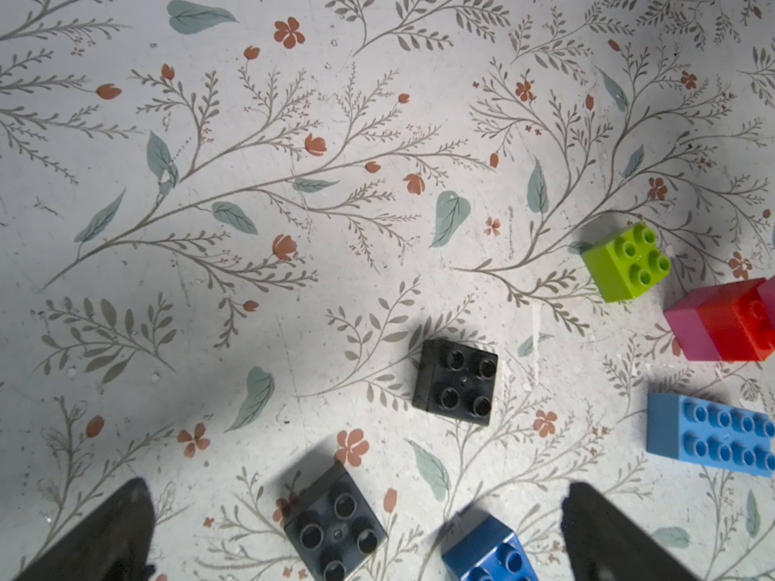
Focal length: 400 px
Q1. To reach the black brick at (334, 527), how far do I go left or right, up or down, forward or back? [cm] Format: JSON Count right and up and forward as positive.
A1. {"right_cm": -1.4, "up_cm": -6.7, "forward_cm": 3.7}

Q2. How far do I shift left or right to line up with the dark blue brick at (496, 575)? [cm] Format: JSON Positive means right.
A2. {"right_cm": 5.5}

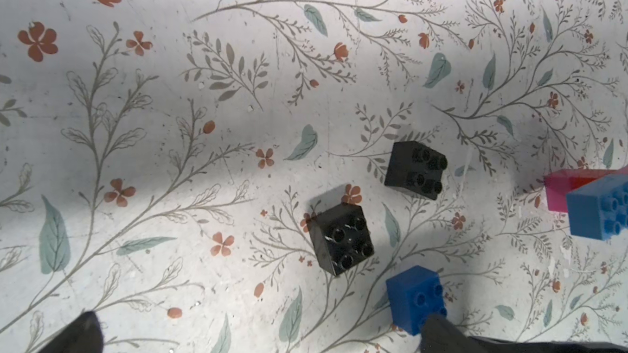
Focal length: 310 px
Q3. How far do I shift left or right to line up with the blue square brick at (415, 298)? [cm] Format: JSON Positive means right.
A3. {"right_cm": 9.6}

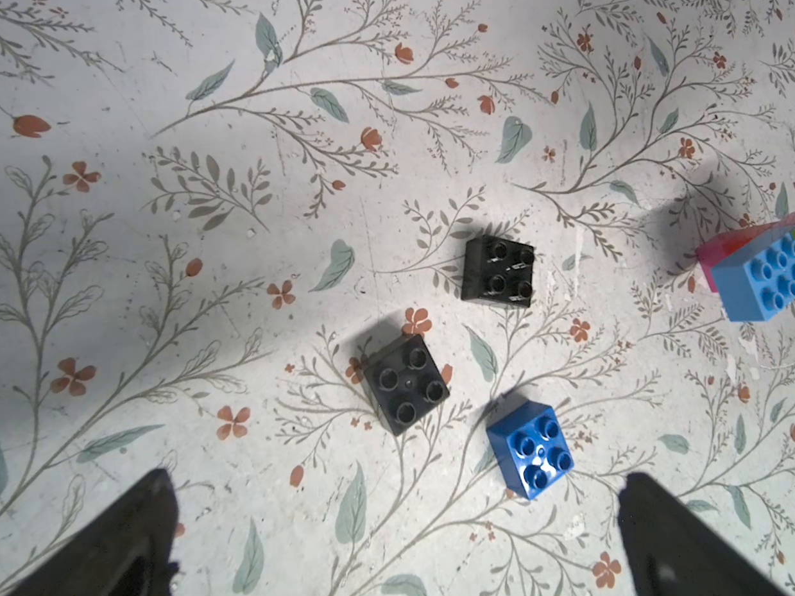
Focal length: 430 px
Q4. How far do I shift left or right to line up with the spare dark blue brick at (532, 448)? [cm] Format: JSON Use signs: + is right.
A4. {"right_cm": 5.9}

